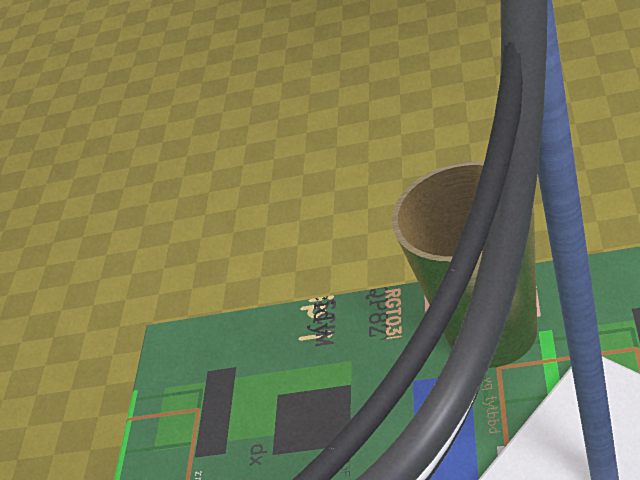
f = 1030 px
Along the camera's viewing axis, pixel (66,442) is 149.6 centimetres out.
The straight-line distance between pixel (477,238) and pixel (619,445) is 20.8 centimetres.
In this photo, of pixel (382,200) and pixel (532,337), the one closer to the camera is pixel (532,337).
